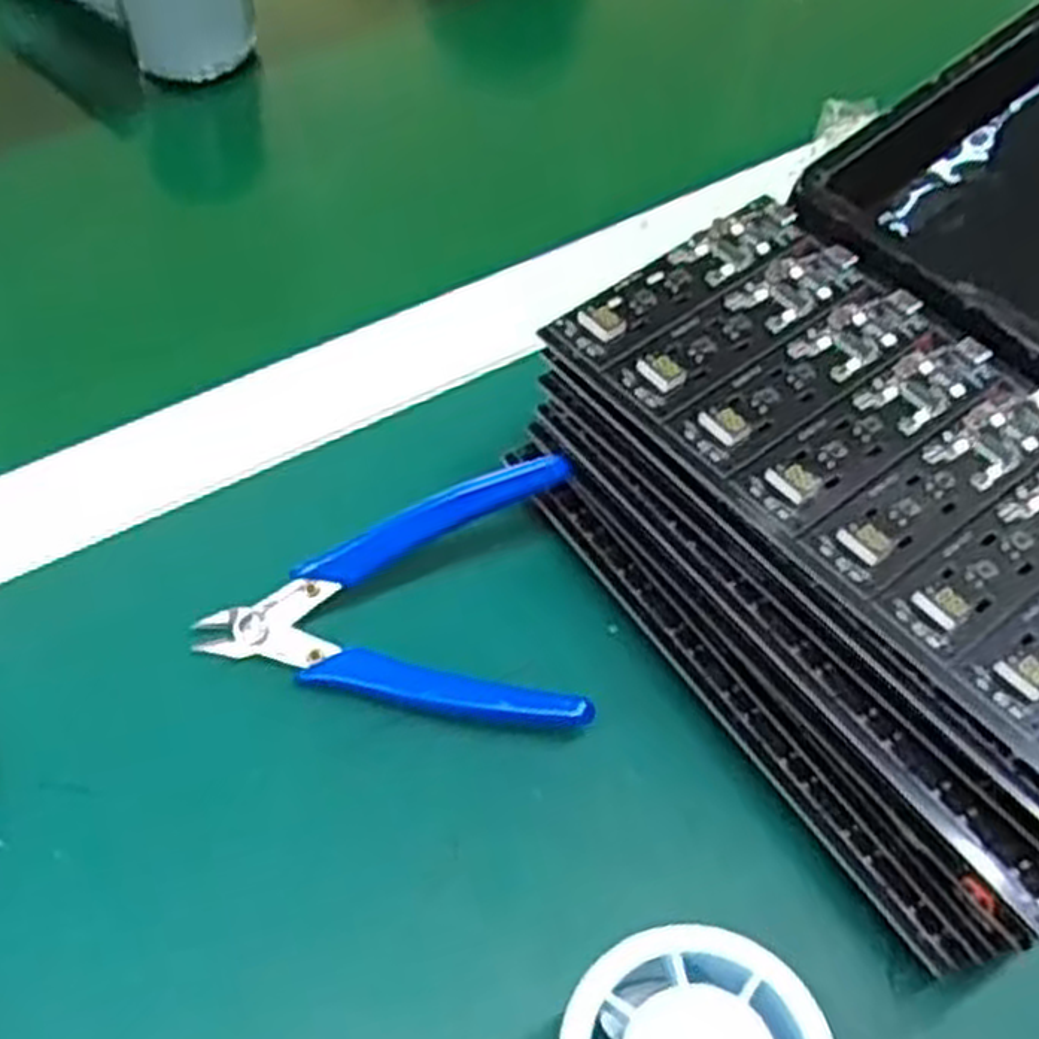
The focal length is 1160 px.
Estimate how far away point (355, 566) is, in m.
0.351
